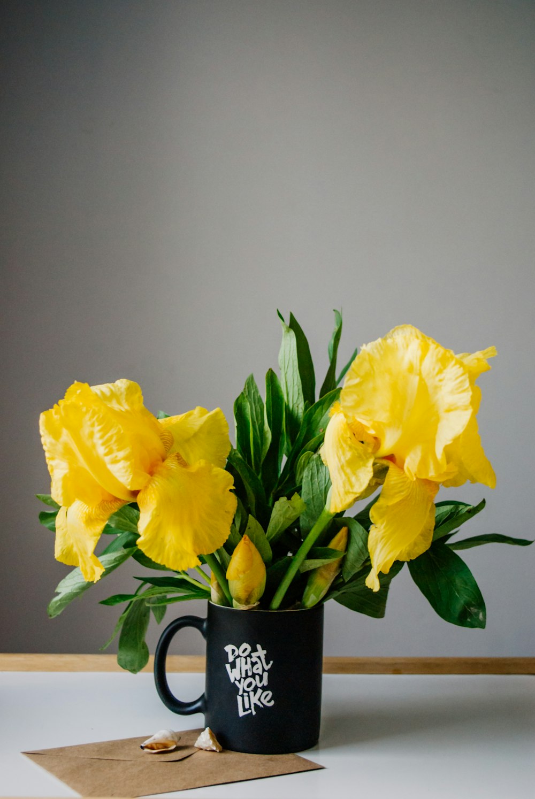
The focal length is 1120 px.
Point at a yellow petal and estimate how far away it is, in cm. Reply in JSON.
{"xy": [409, 399], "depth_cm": 69.9}
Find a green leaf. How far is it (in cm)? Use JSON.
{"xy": [291, 383], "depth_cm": 84.8}
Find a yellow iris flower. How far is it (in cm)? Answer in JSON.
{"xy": [406, 437], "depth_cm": 70.5}
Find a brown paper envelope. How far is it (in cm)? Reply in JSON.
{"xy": [126, 748], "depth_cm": 79.5}
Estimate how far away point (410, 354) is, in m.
0.706
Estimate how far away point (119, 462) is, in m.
0.711
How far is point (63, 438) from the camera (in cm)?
72.0
